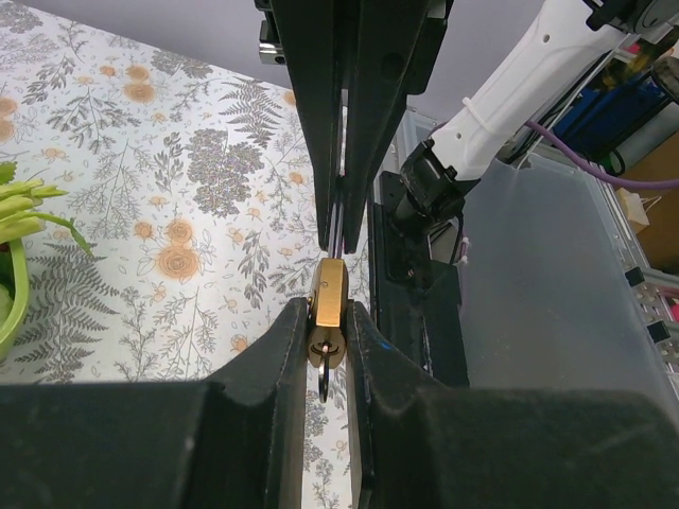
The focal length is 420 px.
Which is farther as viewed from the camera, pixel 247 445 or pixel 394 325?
pixel 394 325

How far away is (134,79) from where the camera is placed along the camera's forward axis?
0.588m

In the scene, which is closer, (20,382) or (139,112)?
(20,382)

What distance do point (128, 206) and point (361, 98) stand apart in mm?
418

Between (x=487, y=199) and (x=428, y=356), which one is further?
(x=487, y=199)

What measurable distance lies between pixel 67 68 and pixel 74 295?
345 millimetres

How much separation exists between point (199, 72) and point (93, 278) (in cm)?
38.0

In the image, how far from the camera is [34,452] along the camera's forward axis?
0.100ft

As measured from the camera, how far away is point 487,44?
0.679m

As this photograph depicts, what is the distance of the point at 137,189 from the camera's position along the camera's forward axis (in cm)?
49.6

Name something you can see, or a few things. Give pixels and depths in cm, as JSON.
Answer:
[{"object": "small key", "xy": [324, 378], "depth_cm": 12.7}, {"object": "brass padlock", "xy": [329, 292], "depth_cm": 12.9}]

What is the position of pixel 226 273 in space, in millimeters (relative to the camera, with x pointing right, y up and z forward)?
(-120, -17, 479)

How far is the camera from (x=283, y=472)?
67 mm

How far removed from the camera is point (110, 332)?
40.3 centimetres

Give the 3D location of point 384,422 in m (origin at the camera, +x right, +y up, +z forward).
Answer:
(0.006, -0.018, 0.046)

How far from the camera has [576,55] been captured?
36.4cm

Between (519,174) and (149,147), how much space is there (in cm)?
66.2

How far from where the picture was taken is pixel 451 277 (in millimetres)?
595
